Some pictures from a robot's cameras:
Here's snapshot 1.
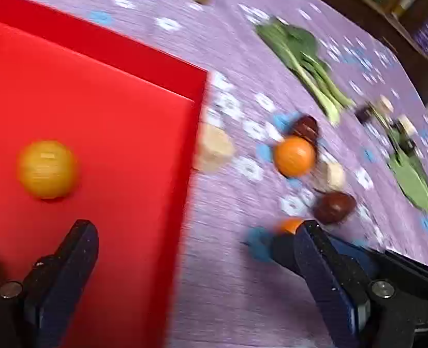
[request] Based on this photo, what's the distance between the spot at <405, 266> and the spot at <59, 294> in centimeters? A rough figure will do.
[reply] 19 cm
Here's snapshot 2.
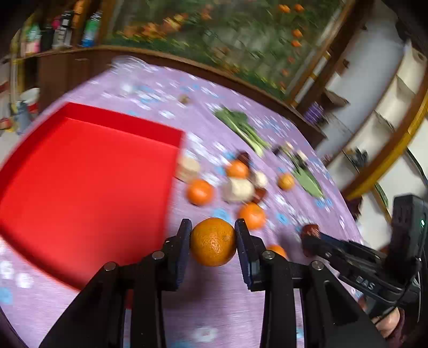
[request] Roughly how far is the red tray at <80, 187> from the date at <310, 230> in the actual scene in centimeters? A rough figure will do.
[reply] 29 cm
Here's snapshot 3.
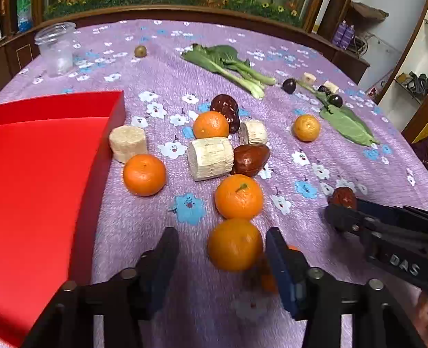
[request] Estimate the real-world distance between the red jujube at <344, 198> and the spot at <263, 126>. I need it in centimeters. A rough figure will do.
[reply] 11 cm
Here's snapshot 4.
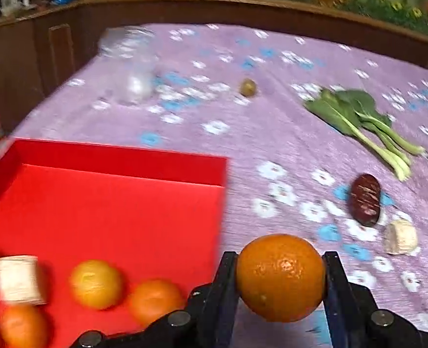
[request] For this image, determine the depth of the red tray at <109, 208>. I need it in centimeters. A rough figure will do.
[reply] 25 cm
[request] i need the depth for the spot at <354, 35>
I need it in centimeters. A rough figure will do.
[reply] 113 cm
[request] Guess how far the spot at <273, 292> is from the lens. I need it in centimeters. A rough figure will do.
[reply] 10 cm
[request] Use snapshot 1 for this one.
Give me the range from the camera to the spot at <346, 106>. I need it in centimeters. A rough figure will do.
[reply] 40 cm
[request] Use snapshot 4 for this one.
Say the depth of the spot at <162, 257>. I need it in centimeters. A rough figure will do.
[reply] 22 cm
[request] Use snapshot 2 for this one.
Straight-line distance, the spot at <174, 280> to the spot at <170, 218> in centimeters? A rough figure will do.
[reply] 12 cm
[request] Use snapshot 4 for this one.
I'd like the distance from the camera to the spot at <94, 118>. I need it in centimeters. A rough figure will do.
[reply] 36 cm
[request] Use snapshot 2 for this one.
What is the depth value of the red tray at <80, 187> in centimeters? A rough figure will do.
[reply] 14 cm
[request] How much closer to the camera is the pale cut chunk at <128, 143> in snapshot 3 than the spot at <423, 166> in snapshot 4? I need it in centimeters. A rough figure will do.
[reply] 14 cm
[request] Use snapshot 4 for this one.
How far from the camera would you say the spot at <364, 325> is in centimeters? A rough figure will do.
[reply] 7 cm
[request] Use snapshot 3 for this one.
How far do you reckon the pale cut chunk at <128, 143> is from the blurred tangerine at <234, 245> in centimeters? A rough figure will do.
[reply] 11 cm
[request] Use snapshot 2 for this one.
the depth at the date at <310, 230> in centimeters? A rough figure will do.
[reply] 18 cm
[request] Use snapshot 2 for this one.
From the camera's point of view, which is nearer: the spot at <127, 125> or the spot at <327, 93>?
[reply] the spot at <127, 125>
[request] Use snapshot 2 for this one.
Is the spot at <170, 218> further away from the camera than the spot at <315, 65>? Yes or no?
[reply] no
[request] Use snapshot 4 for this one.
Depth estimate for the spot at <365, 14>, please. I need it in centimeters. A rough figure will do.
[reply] 111 cm
